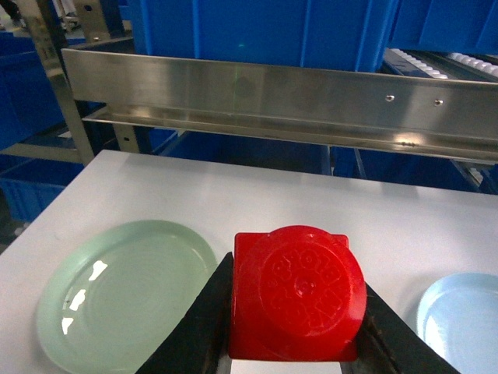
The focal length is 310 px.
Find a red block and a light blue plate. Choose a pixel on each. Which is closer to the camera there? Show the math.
Red block: pixel (294, 293), depth ≈ 6.8 cm
Light blue plate: pixel (461, 320), depth ≈ 32.7 cm
Depths: 6.8 < 32.7
Closer: red block
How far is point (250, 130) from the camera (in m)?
0.446
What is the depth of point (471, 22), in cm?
75.1
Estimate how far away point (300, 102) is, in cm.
40.5
